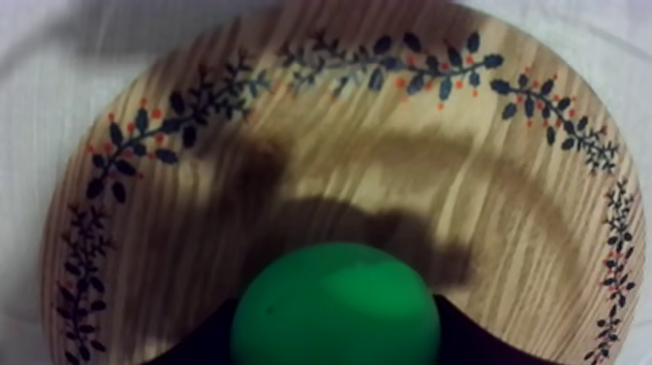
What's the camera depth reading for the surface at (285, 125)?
13.1 cm
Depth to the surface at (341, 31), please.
12.3 cm
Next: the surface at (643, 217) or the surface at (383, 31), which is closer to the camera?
the surface at (383, 31)
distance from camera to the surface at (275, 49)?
12.2 cm
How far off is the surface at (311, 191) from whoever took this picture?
13.9 cm
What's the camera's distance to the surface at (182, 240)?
13.7 cm
